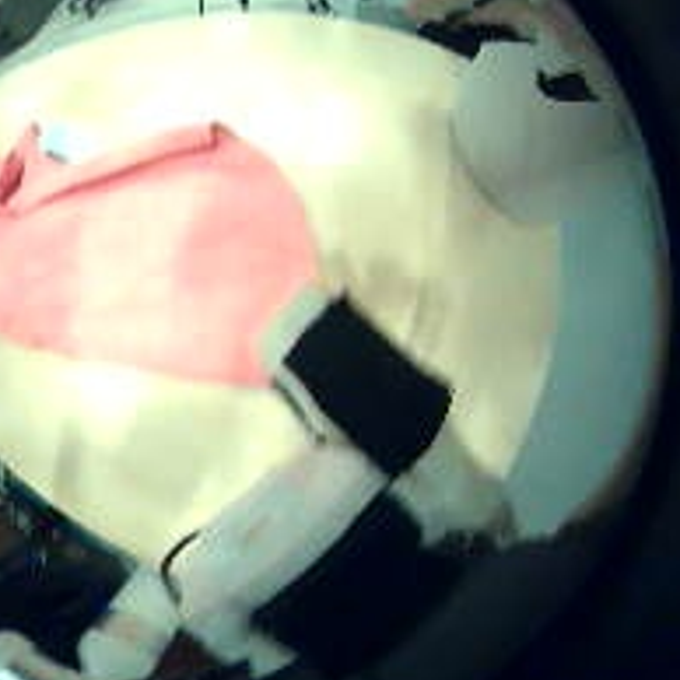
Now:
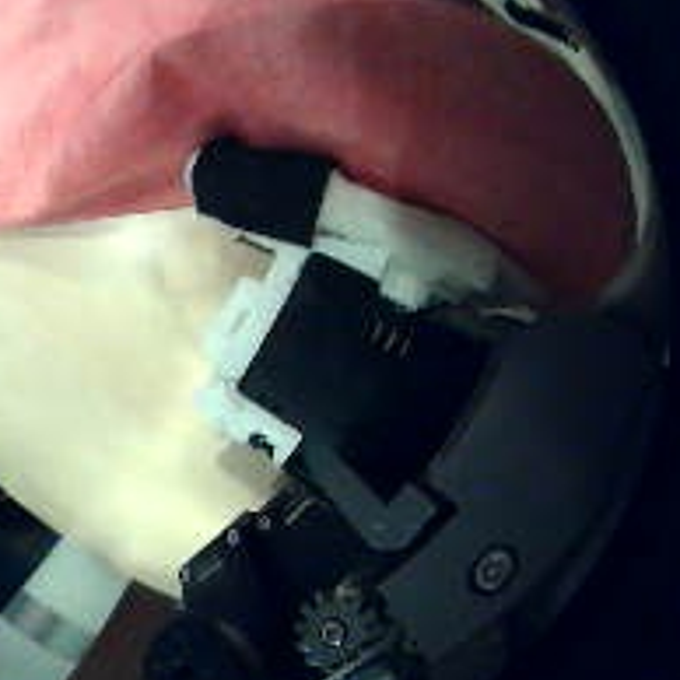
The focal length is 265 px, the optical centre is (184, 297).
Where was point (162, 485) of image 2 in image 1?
[228, 474]
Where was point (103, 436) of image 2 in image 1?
[199, 453]
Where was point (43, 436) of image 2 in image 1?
[160, 465]
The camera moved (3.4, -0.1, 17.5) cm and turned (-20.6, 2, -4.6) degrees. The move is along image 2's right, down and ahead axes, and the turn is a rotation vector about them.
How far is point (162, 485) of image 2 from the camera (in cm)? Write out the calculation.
Match in image 1: (228, 474)
Lens distortion: too large to triangulate
Depth by eye ≈ 10.6 cm
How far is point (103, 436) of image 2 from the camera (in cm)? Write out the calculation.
Match in image 1: (199, 453)
Lens distortion: too large to triangulate
Depth by eye ≈ 10.8 cm
